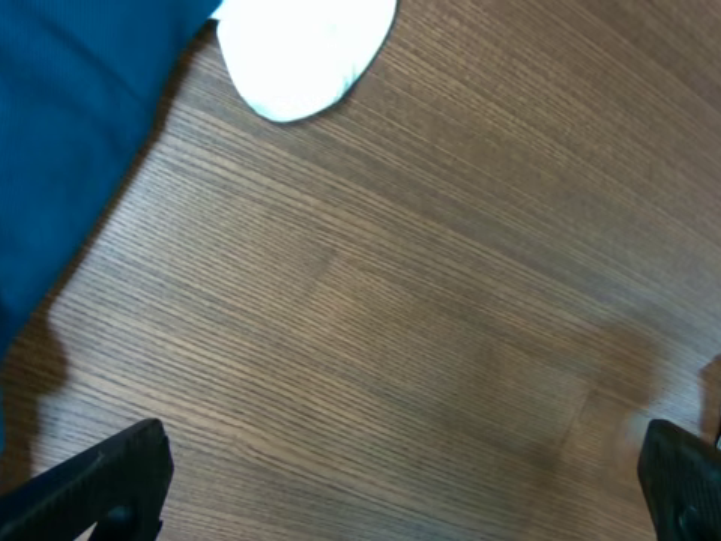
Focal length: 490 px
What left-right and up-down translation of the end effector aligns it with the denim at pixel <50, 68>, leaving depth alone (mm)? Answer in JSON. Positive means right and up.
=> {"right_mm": -120, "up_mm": 62}
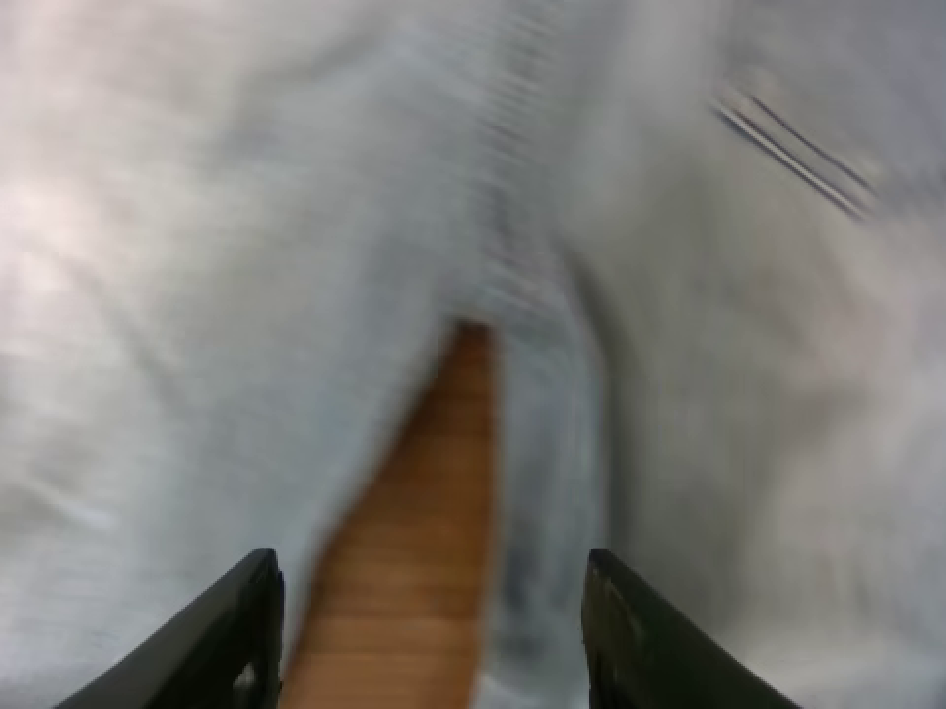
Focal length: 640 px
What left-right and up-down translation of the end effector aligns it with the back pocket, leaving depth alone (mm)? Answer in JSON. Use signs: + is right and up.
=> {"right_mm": 152, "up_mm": 58}
